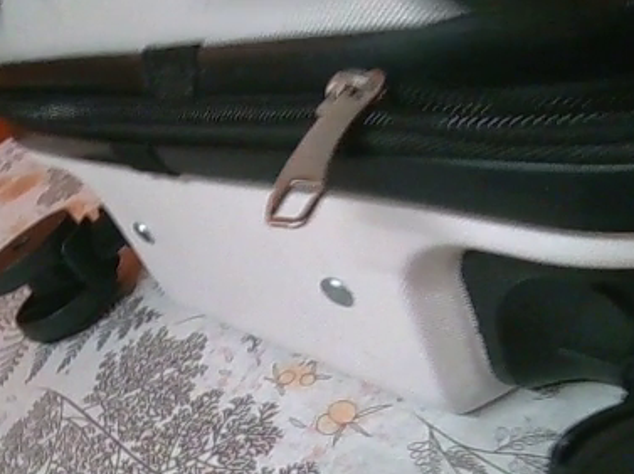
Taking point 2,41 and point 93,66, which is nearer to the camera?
point 93,66

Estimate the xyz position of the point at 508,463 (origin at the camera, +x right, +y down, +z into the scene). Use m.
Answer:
(0.053, 0.063, 0.183)

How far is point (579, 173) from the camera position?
0.11 meters

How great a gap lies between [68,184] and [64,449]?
277 mm

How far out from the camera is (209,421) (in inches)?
9.19

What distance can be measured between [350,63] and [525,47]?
0.117 ft

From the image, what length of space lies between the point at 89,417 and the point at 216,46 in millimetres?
169

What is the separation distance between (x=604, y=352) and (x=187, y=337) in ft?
0.56

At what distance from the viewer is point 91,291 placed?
0.998 ft

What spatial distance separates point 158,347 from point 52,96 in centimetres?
12.0

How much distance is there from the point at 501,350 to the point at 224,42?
0.10 m

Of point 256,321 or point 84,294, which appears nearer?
point 256,321

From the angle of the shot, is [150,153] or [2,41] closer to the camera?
[150,153]

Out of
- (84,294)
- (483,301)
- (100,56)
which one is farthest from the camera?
(84,294)

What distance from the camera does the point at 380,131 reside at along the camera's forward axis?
13.1 centimetres

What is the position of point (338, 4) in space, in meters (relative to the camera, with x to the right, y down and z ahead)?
(0.004, -0.047, 0.139)

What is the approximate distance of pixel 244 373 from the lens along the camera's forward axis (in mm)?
248

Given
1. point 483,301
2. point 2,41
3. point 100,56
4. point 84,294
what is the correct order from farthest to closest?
point 84,294 > point 2,41 > point 100,56 > point 483,301

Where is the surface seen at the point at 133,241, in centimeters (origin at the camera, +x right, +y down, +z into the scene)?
(-7.4, 0.2, 26.0)

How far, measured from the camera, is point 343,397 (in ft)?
0.73

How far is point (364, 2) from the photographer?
0.14 metres

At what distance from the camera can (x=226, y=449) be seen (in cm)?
22.0

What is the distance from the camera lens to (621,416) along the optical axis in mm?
134
